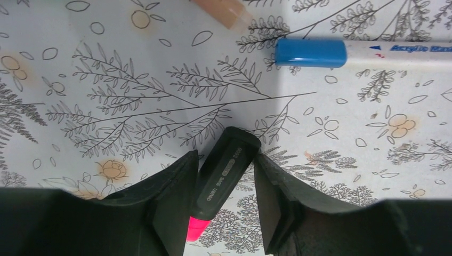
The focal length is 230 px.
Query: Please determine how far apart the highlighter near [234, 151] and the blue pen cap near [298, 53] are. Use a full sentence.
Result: Measured point to point, the highlighter near [234, 151] and the blue pen cap near [298, 53] are 6 cm apart.
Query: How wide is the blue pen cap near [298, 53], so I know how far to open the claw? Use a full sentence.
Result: For the blue pen cap near [298, 53], the width is 1 cm.
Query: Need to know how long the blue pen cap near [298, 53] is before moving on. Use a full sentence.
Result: Along its longest axis, the blue pen cap near [298, 53] measures 3 cm.
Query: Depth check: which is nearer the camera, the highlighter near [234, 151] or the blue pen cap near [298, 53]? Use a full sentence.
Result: The highlighter near [234, 151] and the blue pen cap near [298, 53] differ in depth, and the closer of them is the blue pen cap.
